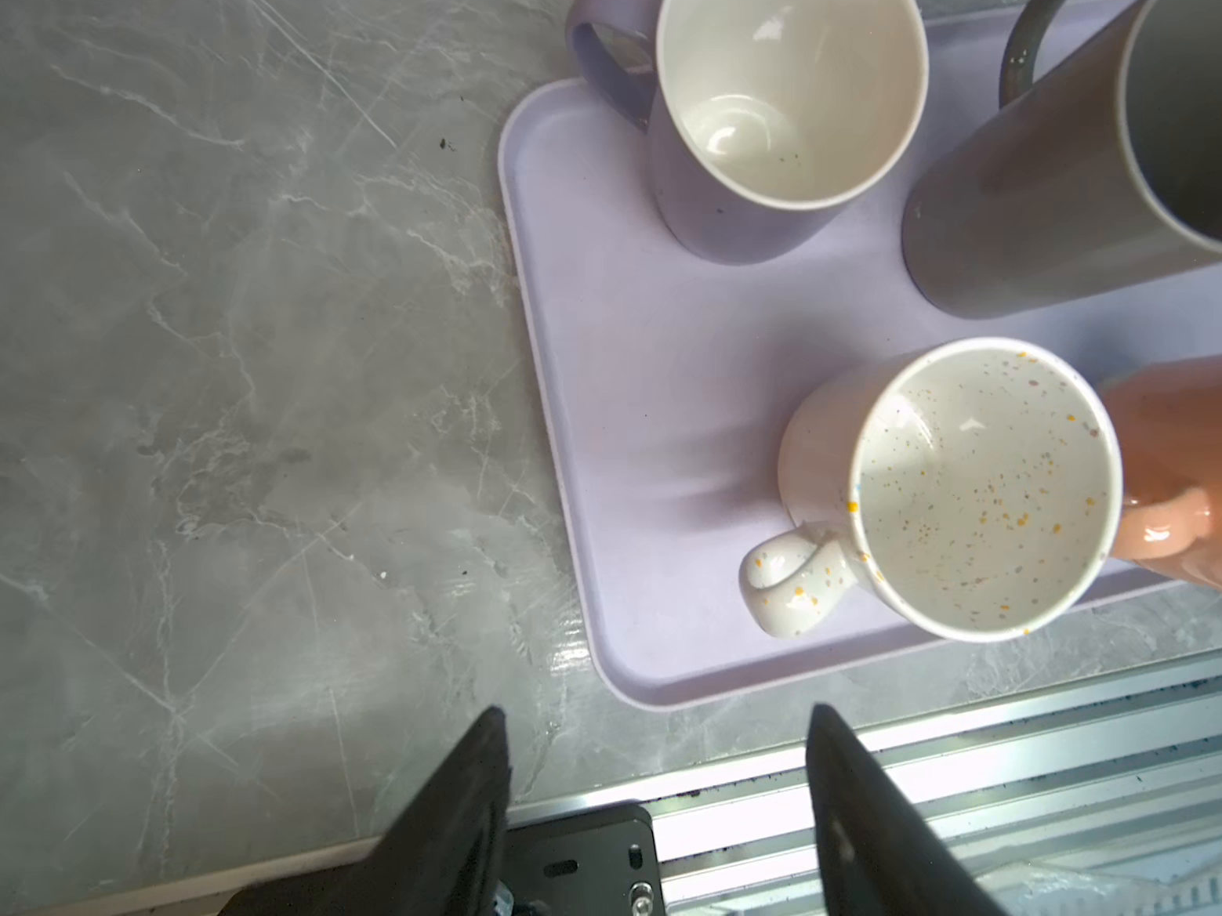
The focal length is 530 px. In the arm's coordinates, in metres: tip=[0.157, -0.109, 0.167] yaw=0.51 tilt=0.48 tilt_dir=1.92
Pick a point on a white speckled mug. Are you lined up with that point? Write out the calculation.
White speckled mug: pixel (951, 460)
Going straight down, the gripper lands at: (625, 553)
Error right in the picture ≈ 0.150 m
Error up in the picture ≈ 0.041 m
Picture right, in the arm's axes = (cos(yaw), sin(yaw)) = (cos(0.51), sin(0.51)) = (0.873, 0.488)
Picture up, in the arm's axes = (-sin(yaw), cos(yaw)) = (-0.488, 0.873)
Move = error right × picture right + error up × picture up = 0.150 × (0.873, 0.488) + 0.041 × (-0.488, 0.873) = (0.111, 0.109) m
Goal = tip + move = (0.157, -0.109) + (0.111, 0.109) = (0.268, 0.000) m
Distance to move = √(0.111² + 0.109²) = 0.156 m
Lined up (within 0.02 m)? 0.156 ≥ 0.02, so no
